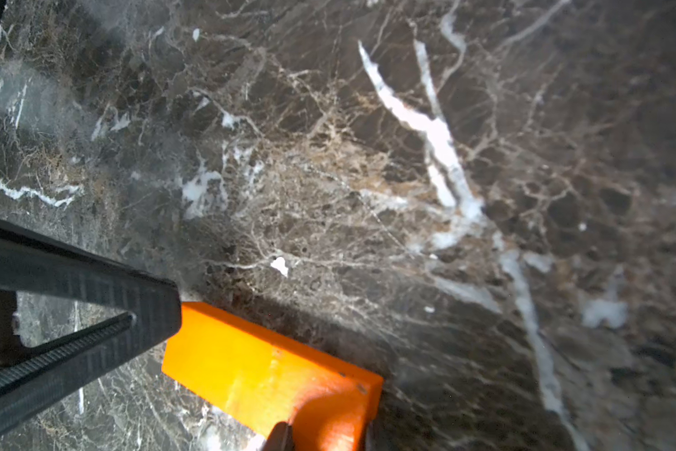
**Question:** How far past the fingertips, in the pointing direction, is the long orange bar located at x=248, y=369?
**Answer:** 0.7 inches

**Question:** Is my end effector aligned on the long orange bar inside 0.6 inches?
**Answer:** no

